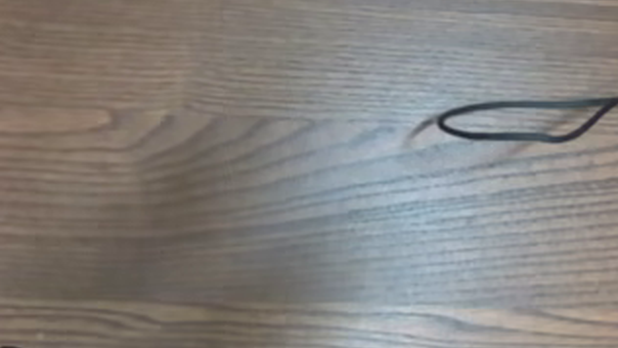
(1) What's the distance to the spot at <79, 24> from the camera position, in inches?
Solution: 16.9
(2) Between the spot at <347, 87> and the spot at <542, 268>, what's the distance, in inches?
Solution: 7.1
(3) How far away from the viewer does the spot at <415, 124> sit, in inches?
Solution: 16.8
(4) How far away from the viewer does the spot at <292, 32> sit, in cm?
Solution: 43.1
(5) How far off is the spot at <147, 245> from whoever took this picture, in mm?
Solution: 419
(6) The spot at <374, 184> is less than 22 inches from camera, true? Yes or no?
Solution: Yes
